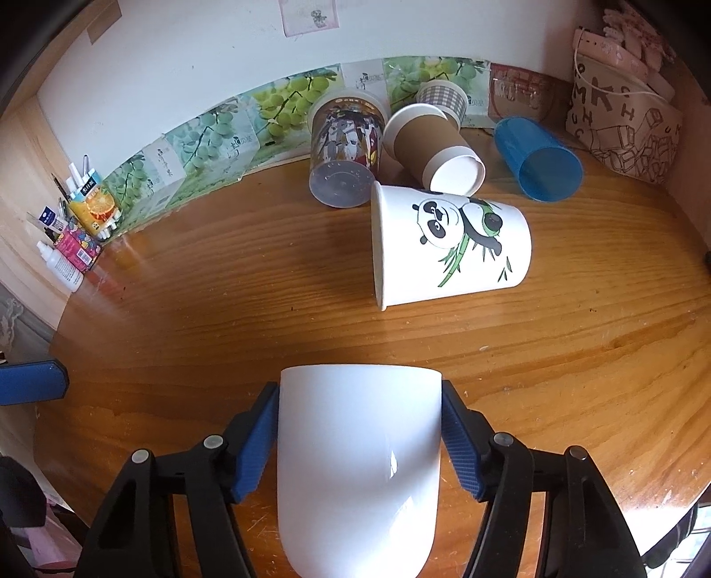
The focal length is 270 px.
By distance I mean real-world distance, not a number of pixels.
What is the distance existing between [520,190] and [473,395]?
0.679ft

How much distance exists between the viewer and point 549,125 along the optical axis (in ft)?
0.980

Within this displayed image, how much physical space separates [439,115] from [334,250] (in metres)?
0.159

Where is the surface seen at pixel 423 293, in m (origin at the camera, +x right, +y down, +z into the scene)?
(0.032, -0.010, 0.134)

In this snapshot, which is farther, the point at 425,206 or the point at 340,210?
the point at 340,210

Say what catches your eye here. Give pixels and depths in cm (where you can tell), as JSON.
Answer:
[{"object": "wooden table", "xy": [222, 311], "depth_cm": 19.5}, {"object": "panda paper cup", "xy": [453, 245], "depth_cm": 12.0}, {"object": "blue tumbler", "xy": [538, 158], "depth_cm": 18.8}, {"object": "checked cup", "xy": [442, 100], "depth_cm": 23.6}, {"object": "plain white cup", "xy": [358, 463], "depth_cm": 7.9}, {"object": "printed clear cup", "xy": [344, 155]}]

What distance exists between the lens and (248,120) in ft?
1.047

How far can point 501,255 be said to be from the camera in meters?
0.125

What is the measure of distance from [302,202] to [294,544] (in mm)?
264

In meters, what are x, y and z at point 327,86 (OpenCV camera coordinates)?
(-0.046, -0.322, 0.288)

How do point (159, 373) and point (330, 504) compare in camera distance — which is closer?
point (330, 504)

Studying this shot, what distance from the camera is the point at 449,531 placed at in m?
0.100

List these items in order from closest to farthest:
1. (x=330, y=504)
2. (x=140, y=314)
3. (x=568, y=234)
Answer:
(x=330, y=504) < (x=568, y=234) < (x=140, y=314)

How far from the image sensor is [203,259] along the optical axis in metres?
0.235

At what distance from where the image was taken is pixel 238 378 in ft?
0.537

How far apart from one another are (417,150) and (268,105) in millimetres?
279

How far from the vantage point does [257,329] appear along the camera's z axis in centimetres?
18.1

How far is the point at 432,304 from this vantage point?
0.169 metres
